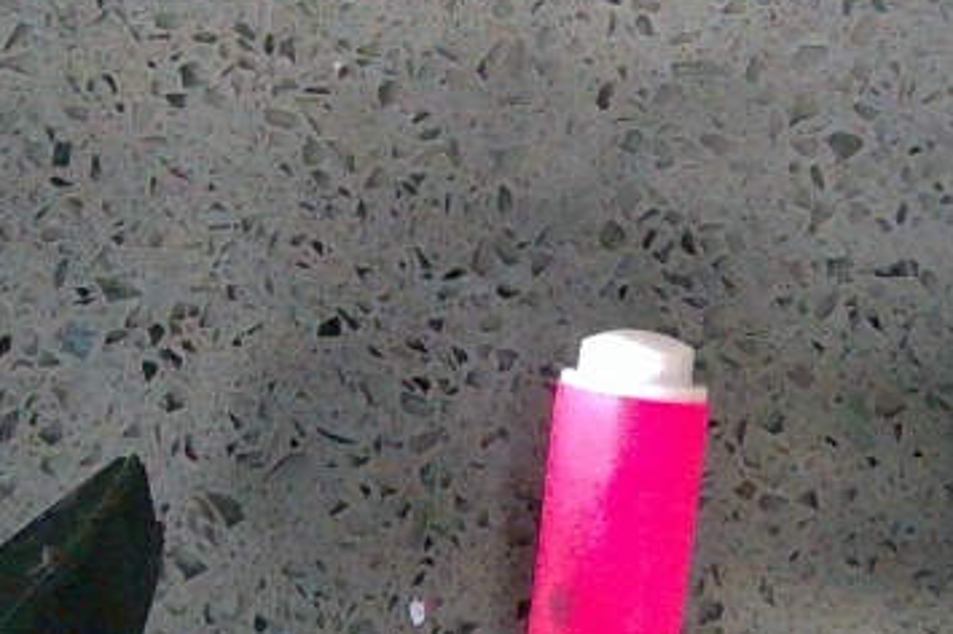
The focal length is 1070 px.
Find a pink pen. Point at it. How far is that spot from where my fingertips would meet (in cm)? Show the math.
Where the fingertips would meet: at (574, 495), depth ≈ 10.0 cm
Pink pen: at (629, 431), depth ≈ 10.1 cm
Forward = object depth - fingertip depth = 10.1 - 10.0 = 0.1 cm
Right of the fingertips ≈ 0.5 cm
Down from the fingertips ≈ -0.6 cm
Straight-line distance = √(forward² + right² + down²) = √(0.1² + 0.5² + (-0.6)²) = 0.8 cm
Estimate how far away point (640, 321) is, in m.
0.114
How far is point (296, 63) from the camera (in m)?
0.115
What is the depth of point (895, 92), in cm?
11.5
